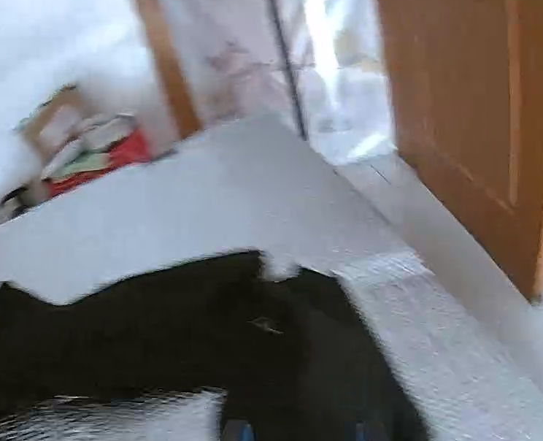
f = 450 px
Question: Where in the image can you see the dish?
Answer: I can't tell, because I don't see any dish.

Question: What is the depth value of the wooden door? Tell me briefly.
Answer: 1.072 metres, roughly.

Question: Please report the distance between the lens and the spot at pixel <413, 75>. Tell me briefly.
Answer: 1.476 metres or so.

